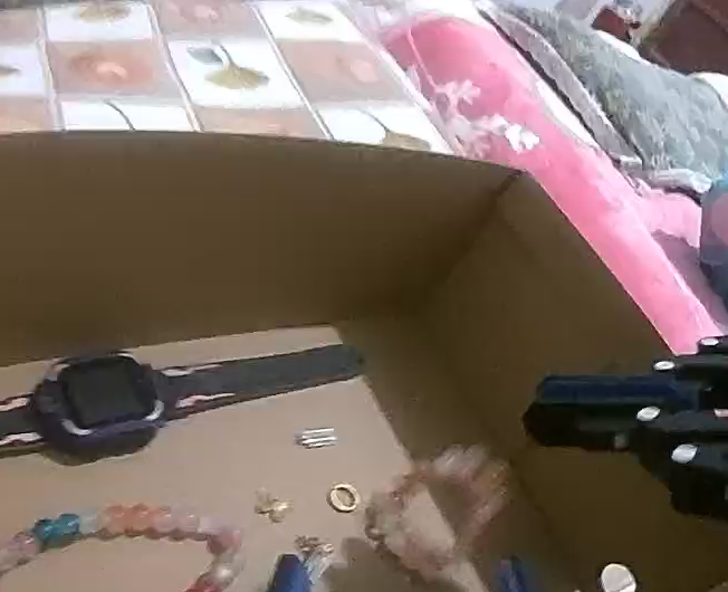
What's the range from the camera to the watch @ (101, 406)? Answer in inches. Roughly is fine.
10 in

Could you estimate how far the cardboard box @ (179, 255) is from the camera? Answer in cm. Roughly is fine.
27 cm

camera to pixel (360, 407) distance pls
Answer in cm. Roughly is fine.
32 cm

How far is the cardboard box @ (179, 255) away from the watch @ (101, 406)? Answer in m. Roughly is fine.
0.07 m

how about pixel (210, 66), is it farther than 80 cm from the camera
no

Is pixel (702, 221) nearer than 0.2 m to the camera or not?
no

